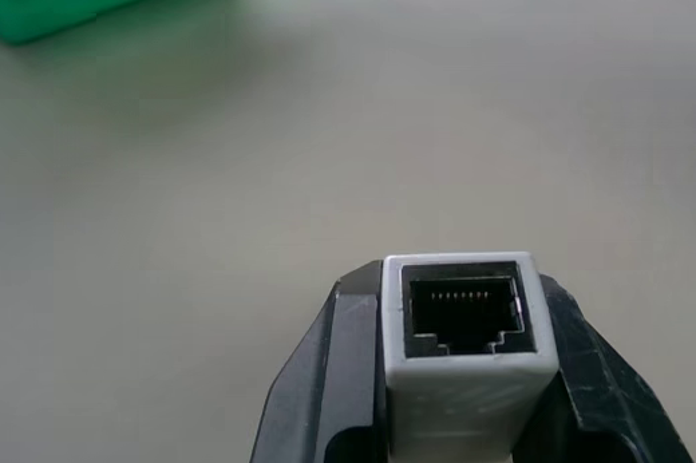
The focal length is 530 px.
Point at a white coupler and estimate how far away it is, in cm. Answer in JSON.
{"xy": [466, 359], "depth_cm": 6.5}
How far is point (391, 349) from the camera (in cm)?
6.6
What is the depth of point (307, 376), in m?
0.065
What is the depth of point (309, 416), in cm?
6.1
